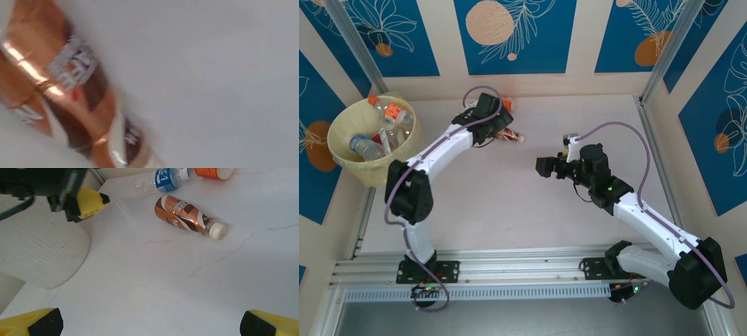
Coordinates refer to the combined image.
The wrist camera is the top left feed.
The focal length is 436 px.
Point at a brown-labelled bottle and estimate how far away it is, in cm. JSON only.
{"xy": [41, 81], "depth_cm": 21.6}
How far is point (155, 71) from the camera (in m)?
0.314
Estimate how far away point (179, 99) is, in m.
0.321
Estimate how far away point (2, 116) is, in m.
0.259
